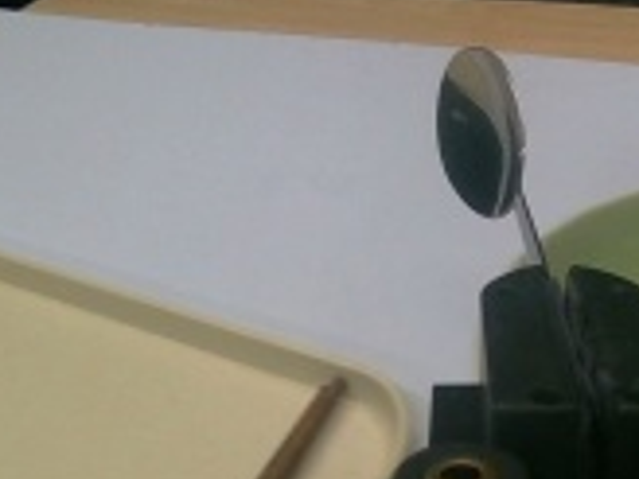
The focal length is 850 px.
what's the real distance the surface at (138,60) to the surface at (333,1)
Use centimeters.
13.9

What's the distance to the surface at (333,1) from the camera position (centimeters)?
60.7

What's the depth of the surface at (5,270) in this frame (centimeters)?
40.4

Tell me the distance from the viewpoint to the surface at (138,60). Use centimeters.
56.4

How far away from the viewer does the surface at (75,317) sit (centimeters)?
37.2

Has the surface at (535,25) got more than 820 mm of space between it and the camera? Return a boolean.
false

